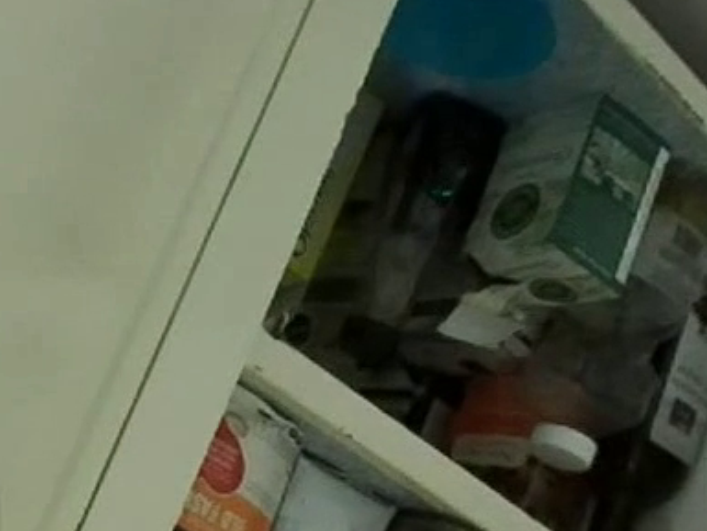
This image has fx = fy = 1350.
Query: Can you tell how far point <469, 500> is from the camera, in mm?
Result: Its depth is about 760 millimeters.
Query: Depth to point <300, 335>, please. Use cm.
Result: The depth is 94.7 centimeters.
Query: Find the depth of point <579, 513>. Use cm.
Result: It's roughly 93.5 centimeters from the lens.
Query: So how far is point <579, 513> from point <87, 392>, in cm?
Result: 48.5 centimeters
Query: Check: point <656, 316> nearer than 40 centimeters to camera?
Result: No
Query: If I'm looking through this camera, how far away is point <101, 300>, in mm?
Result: Looks like 539 millimeters.
